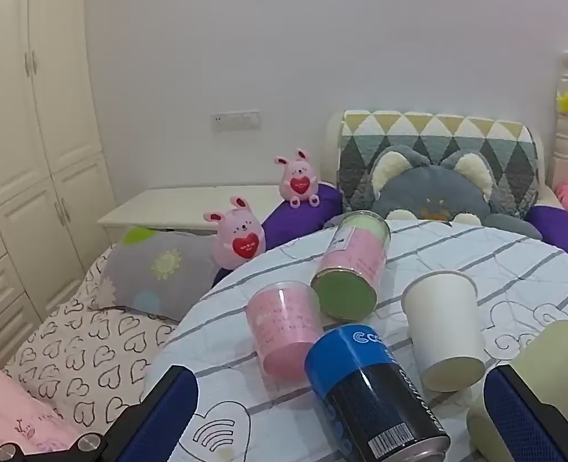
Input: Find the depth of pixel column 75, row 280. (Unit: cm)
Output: Approx. 169.4 cm
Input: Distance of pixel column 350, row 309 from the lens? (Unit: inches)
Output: Approx. 12.9 in
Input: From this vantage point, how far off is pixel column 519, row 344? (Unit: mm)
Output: Approx. 258 mm
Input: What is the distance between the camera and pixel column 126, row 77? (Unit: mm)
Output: Approx. 1544 mm
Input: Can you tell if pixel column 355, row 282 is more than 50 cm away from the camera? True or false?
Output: False
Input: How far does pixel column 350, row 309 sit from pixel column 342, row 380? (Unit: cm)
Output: Approx. 12.9 cm
